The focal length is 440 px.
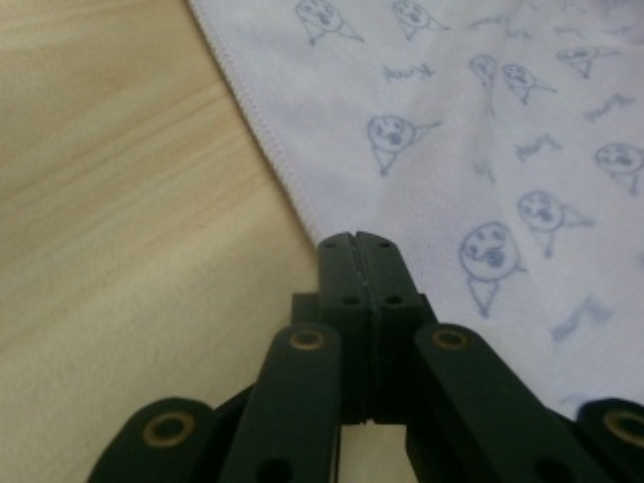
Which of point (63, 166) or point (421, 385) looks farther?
point (63, 166)

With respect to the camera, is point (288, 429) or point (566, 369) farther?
point (566, 369)

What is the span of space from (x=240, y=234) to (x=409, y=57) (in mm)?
115

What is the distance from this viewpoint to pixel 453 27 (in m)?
0.207

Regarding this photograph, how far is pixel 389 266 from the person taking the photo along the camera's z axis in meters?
0.091

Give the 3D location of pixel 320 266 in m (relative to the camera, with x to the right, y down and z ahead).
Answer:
(0.000, 0.005, 0.092)

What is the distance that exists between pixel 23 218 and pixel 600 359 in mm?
169

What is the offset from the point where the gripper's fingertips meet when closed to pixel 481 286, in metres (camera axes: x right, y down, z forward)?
(0.041, 0.006, 0.018)

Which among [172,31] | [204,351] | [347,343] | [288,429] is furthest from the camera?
[172,31]

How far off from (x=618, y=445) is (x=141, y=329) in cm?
9.5

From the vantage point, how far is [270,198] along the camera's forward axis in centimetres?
12.3

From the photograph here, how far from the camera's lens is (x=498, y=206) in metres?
0.163

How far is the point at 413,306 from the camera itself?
0.254 ft

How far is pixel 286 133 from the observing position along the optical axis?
13.4 cm

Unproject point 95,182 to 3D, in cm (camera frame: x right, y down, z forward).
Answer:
(-6.1, -1.6, 11.6)

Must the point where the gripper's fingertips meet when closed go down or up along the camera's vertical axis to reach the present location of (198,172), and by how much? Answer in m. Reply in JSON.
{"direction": "up", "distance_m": 0.028}

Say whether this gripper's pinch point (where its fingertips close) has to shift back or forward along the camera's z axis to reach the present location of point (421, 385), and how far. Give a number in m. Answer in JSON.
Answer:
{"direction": "back", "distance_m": 0.046}

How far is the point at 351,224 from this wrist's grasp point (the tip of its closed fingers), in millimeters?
17

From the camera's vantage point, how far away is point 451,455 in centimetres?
6.1

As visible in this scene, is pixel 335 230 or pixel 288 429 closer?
pixel 288 429

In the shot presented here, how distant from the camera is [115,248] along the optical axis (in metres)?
0.111

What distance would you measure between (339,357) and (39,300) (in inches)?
2.96

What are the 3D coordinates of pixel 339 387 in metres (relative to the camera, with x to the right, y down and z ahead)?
(0.002, 0.021, 0.062)

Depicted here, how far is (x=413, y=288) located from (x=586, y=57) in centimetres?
21.0

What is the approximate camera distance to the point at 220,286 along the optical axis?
11.8cm

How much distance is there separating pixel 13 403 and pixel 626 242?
0.204m

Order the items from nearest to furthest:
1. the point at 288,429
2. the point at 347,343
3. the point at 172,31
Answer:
the point at 288,429 < the point at 347,343 < the point at 172,31
